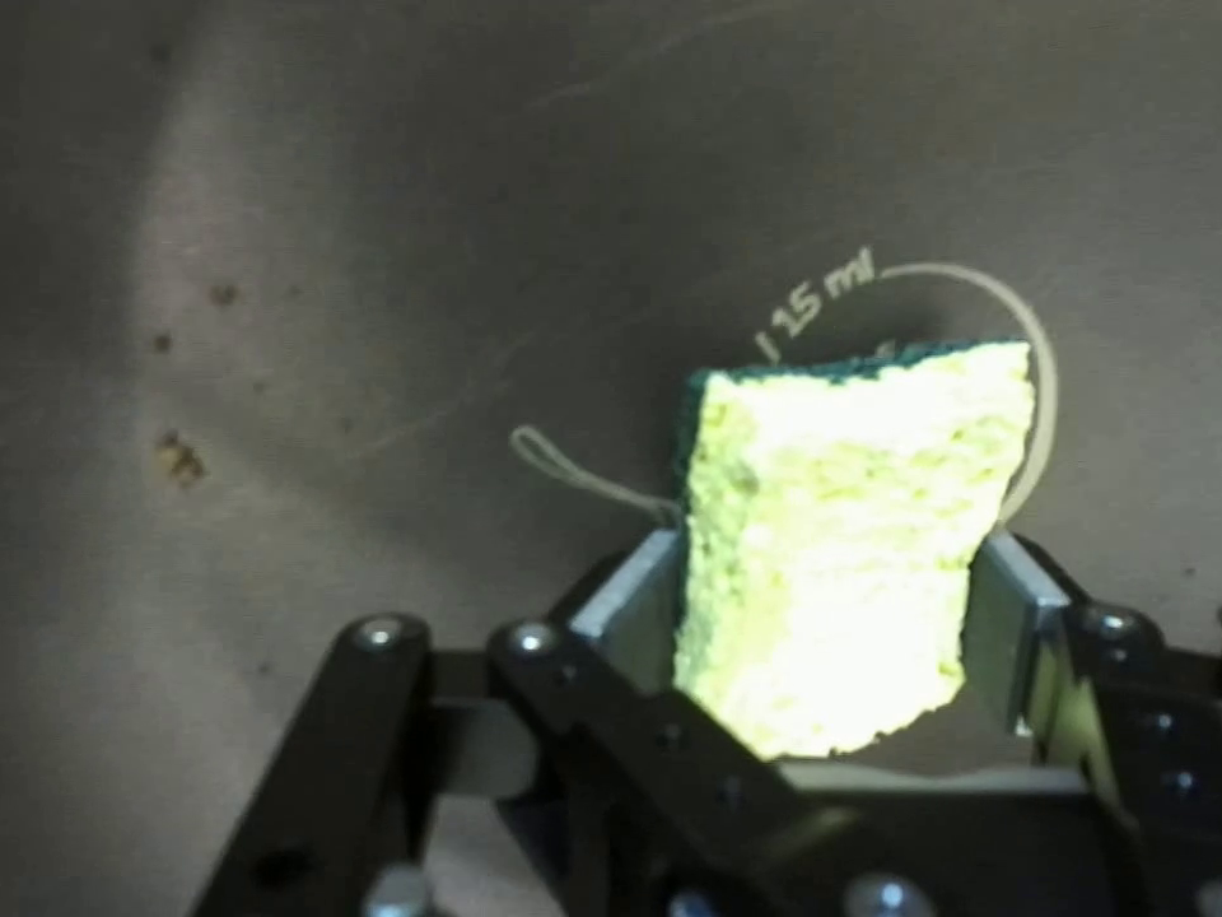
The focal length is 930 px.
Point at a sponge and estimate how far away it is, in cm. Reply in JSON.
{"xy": [863, 438], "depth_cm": 13.3}
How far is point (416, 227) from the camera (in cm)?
13.1
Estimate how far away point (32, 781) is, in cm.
15.5
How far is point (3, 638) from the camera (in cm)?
14.4
